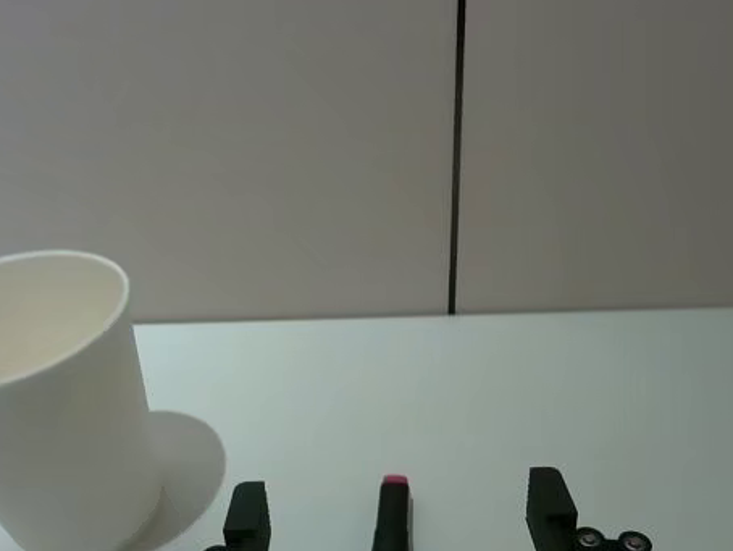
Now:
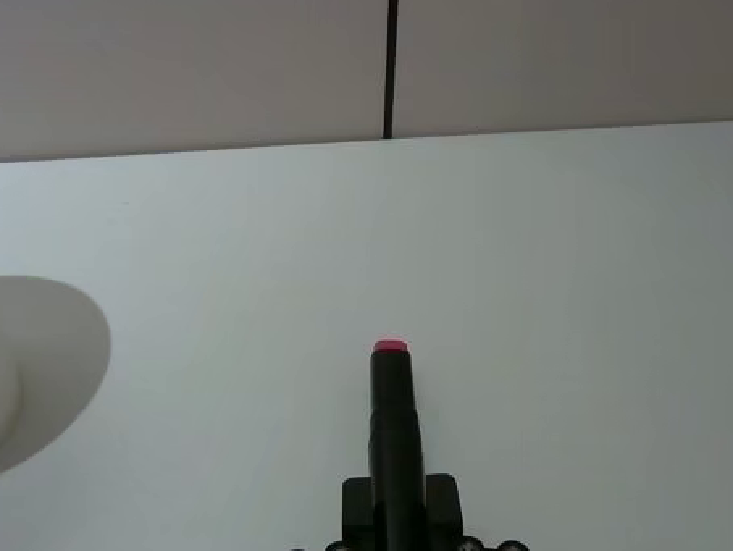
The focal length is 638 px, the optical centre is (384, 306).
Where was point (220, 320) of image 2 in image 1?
[303, 454]
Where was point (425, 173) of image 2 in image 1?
[475, 346]
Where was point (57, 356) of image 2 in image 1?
[185, 471]
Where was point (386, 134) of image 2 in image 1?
[450, 310]
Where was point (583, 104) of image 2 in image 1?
[615, 291]
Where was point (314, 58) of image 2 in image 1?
[393, 256]
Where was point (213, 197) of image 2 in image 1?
[310, 357]
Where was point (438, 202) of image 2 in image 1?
[482, 370]
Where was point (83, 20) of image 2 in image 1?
[231, 229]
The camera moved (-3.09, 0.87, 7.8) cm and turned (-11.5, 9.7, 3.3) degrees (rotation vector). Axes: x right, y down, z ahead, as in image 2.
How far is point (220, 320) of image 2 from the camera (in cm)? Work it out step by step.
In image 1: (303, 454)
Lens distortion: small
With the camera's turn undone = (303, 454) rotated by (11.5, -9.7, -3.3) degrees = (198, 334)
Disparity in x = 198 − 220 = -22 px
Pixels from centre = 198 − 384 = -186 px
Depth = (focal length × move right − pixels from centre × move ahead) / disparity = (638 × (-3.09) − (-186) × 7.8) / (-22) = (-1971.42 − (-1450.8)) / (-22) = -520.62 / (-22) = 23.7 cm
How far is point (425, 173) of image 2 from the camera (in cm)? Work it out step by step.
In image 1: (475, 346)
Lens distortion: small
With the camera's turn undone = (475, 346) rotated by (11.5, -9.7, -3.3) degrees = (365, 215)
Disparity in x = 365 − 425 = -60 px
Pixels from centre = 365 − 384 = -19 px
Depth = (focal length × move right − pixels from centre × move ahead) / disparity = (638 × (-3.09) − (-19) × 7.8) / (-60) = (-1971.42 − (-148.2)) / (-60) = -1823.22 / (-60) = 30.4 cm
